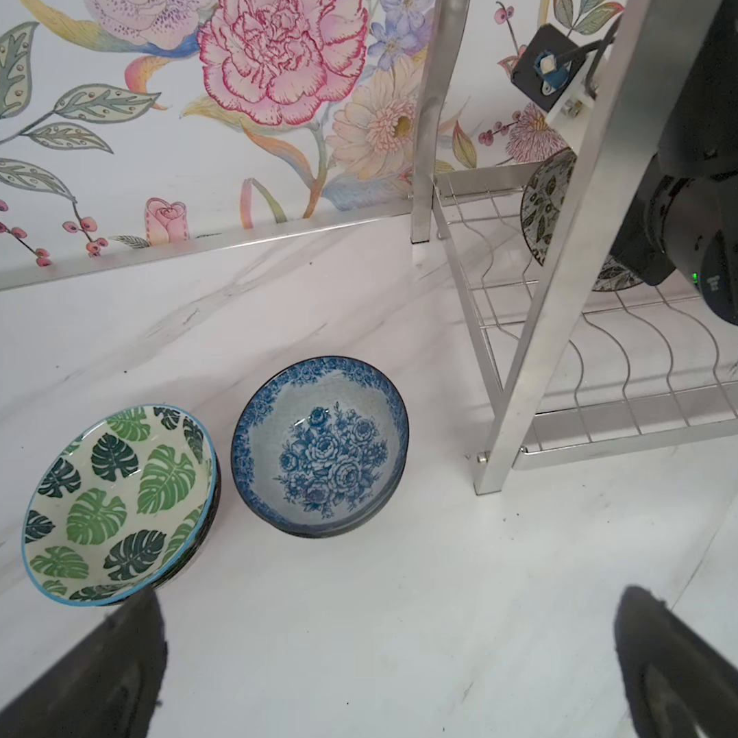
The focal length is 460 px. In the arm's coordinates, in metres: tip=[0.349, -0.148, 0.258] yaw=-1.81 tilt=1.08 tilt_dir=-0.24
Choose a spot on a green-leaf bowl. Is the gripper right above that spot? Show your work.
Green-leaf bowl: at (121, 501)
Spot straight below the gripper: (396, 673)
Error right in the picture ≈ -0.196 m
Error up in the picture ≈ 0.098 m
Picture right, in the arm's axes = (cos(yaw), sin(yaw)) = (cos(-1.81), sin(-1.81)) = (-0.237, -0.972)
Picture up, in the arm's axes = (-sin(yaw), cos(yaw)) = (0.972, -0.237)
Move = error right * picture right + error up * picture up = -0.196 * (-0.237, -0.972) + 0.098 * (0.972, -0.237) = (0.142, 0.167) m
New position = tip + move = (0.349, -0.148) + (0.142, 0.167) = (0.491, 0.019) m
Length of the move = sqrt(0.142^2 + 0.167^2) = 0.219 m
Lined up (within 0.02 m)? 0.219 >= 0.02, so no
